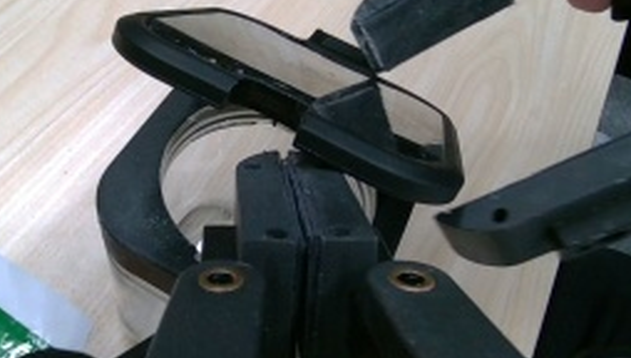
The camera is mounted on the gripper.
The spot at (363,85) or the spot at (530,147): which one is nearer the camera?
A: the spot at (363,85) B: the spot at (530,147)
A: the spot at (363,85)
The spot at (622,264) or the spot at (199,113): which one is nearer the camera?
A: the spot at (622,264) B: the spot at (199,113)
B: the spot at (199,113)
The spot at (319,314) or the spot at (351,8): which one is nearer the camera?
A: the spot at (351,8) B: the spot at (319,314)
B: the spot at (319,314)
